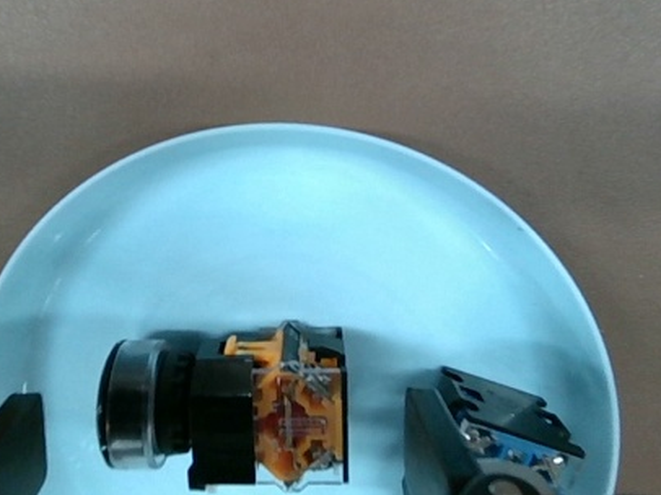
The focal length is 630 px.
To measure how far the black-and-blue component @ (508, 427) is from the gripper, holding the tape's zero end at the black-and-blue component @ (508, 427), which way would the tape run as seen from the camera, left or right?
left
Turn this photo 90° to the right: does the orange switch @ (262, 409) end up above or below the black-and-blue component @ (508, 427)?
above
